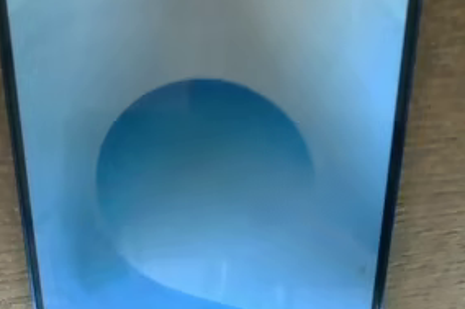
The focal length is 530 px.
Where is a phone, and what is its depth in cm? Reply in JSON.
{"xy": [208, 31], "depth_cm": 9.9}
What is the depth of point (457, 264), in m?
0.12
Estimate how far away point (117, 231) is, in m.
0.11
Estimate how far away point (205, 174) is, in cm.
10.7
